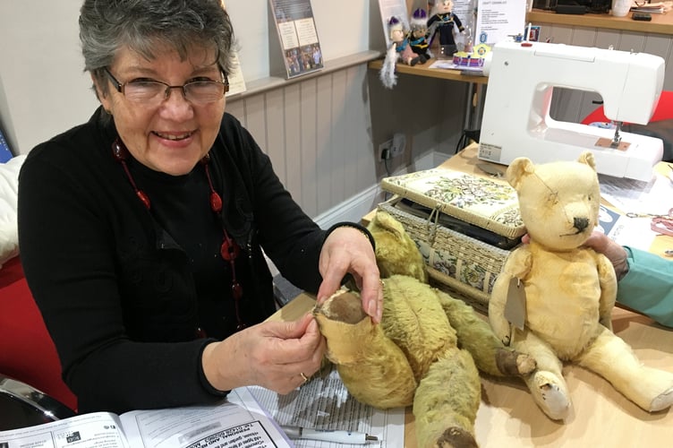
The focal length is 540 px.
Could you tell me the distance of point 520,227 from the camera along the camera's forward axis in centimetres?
100

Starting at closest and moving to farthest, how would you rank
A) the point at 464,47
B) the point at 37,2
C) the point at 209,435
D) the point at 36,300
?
the point at 209,435, the point at 36,300, the point at 37,2, the point at 464,47

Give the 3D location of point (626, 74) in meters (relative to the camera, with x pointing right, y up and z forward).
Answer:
(0.73, 0.37, 1.35)

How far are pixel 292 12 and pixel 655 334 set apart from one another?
1.65 m

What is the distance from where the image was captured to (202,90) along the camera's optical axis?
0.89 meters

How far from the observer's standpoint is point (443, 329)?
874 mm

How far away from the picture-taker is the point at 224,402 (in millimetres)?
814

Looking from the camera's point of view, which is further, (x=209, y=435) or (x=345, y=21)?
(x=345, y=21)

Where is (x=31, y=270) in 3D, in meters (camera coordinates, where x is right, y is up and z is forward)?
(-0.48, -0.07, 0.85)

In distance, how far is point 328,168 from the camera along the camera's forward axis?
8.55ft

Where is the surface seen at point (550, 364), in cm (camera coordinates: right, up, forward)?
(35, -23, 87)

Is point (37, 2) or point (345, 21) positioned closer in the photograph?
point (37, 2)

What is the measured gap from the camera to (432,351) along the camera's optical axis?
84 centimetres

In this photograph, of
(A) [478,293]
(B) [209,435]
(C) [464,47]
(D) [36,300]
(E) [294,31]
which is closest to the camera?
(B) [209,435]

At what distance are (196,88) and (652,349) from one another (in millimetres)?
935

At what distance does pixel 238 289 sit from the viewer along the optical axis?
1.14 meters

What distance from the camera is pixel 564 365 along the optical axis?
3.07 feet

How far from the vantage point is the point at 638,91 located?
1340mm

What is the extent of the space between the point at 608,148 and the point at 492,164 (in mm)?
328

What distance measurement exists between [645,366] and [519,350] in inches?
8.1

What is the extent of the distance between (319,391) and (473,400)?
0.26 metres

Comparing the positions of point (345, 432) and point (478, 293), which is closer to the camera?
point (345, 432)

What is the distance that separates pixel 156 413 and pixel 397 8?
2.24 meters
